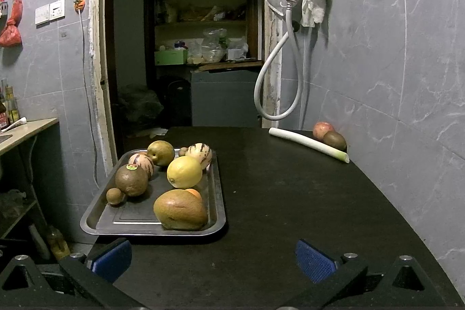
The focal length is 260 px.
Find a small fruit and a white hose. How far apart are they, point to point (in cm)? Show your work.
Small fruit: at (185, 172), depth ≈ 40.6 cm
White hose: at (289, 34), depth ≈ 71.6 cm
Difference in the image plane ≈ 55.0 cm
Depth difference = 71.6 − 40.6 = 31.0 cm
Straight-line distance = √(difference in the image plane² + depth difference²) = √(55.0² + 31.0²) = 63.1 cm
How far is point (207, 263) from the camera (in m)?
0.283
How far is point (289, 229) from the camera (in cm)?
33.8
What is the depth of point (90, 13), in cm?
80.5
